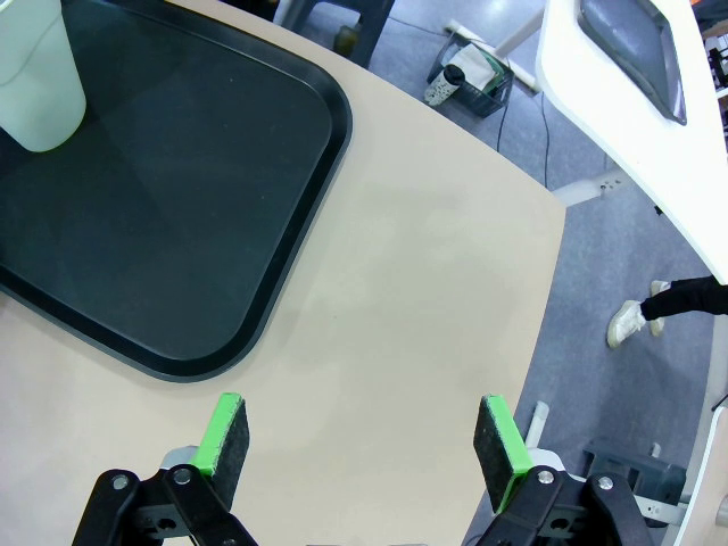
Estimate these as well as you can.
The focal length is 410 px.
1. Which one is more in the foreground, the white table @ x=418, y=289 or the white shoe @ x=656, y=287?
The white table
